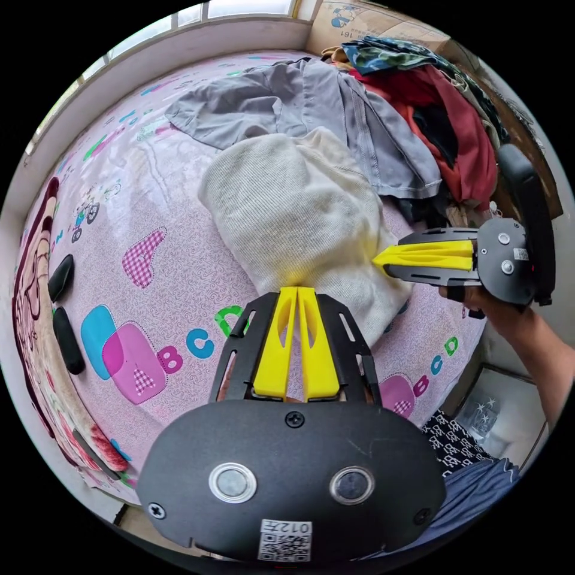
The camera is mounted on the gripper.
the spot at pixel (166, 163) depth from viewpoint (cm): 23.9
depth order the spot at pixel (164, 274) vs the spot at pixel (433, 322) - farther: spot at pixel (433, 322)
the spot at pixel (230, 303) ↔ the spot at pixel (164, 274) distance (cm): 12.2
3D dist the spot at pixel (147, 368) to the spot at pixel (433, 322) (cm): 54.9
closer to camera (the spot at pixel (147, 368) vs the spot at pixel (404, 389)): spot at pixel (147, 368)
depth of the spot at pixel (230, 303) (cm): 22.2
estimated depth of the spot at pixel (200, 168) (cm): 24.5
